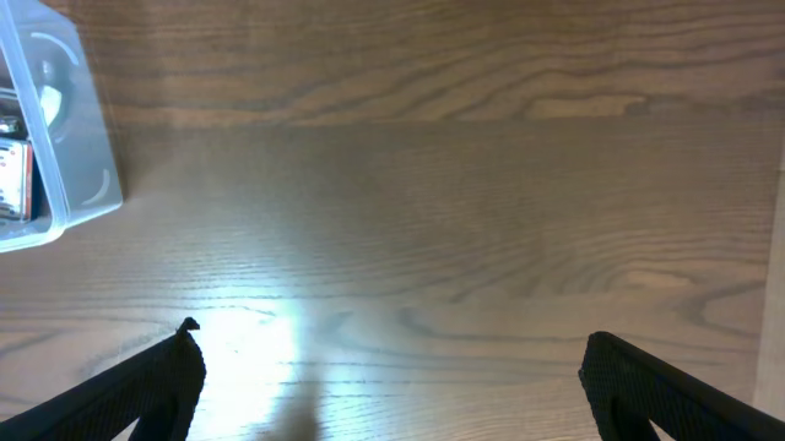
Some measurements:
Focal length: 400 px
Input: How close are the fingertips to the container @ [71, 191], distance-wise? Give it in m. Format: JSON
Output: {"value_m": 0.293}
